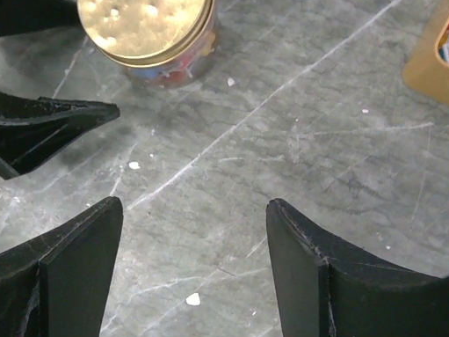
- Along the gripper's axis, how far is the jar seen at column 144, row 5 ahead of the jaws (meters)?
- Around 0.127 meters forward.
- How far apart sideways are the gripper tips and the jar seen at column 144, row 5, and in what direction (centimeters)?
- About 3.2 centimeters left, I think.
